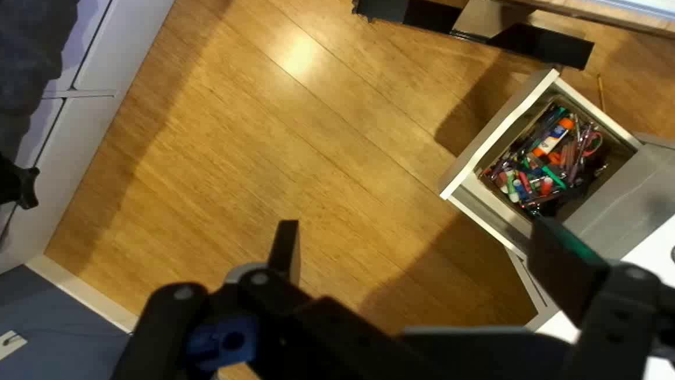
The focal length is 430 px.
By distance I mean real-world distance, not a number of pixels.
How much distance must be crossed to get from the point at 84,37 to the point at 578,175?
1.364 metres

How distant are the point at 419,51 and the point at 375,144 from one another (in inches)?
12.78

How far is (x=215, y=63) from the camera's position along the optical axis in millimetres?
1487

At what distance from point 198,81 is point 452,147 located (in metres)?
0.911

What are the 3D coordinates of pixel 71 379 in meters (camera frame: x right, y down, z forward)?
(-0.893, 0.635, 1.426)

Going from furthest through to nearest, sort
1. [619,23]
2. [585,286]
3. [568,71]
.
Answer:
[568,71] → [619,23] → [585,286]

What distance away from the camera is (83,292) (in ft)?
5.724

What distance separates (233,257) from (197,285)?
1.574 meters

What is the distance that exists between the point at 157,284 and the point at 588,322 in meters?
1.846

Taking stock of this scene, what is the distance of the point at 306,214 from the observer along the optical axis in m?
1.535

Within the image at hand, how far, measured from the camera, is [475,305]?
150.3cm

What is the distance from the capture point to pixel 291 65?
143.2cm

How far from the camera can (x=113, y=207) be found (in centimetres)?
169.4

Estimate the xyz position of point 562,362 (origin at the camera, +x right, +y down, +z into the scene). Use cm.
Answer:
(4.1, 3.2, 7.8)

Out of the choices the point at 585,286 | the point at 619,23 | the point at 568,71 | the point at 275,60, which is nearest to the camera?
the point at 585,286

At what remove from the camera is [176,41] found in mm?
1498

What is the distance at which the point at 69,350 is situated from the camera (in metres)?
1.506

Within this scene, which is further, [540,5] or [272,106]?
[272,106]

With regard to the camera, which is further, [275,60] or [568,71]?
[275,60]

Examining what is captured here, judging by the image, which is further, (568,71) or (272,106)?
(272,106)

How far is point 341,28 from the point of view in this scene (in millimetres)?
1373

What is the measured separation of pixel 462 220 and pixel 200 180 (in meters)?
0.954

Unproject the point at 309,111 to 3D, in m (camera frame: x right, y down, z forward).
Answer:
(-0.096, -0.269, 1.453)
